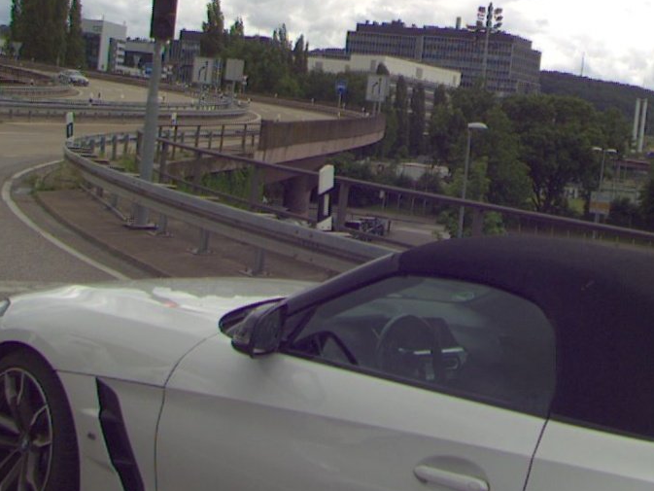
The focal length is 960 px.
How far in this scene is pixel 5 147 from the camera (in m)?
27.8

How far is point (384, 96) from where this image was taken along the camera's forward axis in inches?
2384

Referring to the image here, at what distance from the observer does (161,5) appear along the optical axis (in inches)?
479

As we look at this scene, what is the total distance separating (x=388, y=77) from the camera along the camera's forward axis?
2865 inches

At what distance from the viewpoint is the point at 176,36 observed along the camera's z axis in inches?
486

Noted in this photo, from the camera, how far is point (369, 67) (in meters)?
60.3

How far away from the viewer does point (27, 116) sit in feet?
144

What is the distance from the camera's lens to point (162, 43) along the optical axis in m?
12.2
